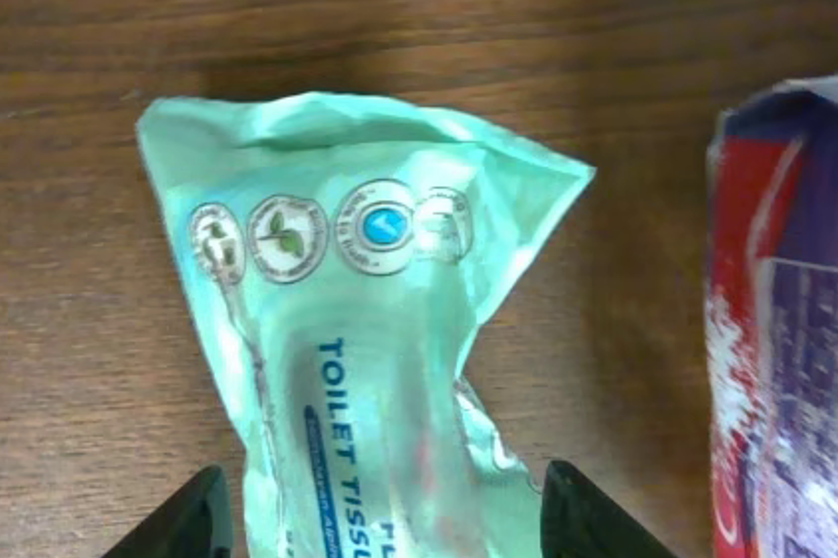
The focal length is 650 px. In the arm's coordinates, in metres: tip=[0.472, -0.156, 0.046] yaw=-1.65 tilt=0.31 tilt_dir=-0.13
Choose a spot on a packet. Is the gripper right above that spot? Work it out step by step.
Packet: at (364, 209)
Going straight down, the gripper lands at: (386, 475)
Gap right in the image ≈ -0.003 m
Gap up in the image ≈ 0.042 m
Image right, in the arm's axes = (cos(yaw), sin(yaw)) = (cos(-1.65), sin(-1.65)) = (-0.079, -0.997)
Image up, in the arm's axes = (-sin(yaw), cos(yaw)) = (0.997, -0.079)
Move = gap right × image right + gap up × image up = -0.003 × (-0.079, -0.997) + 0.042 × (0.997, -0.079) = (0.042, 0.000) m
Target = tip + move = (0.472, -0.156) + (0.042, 0.000) = (0.514, -0.156) m
Distance to move = √(0.042² + 0.000²) = 0.042 m
Lined up (within 0.02 m)? 0.042 ≥ 0.02, so no
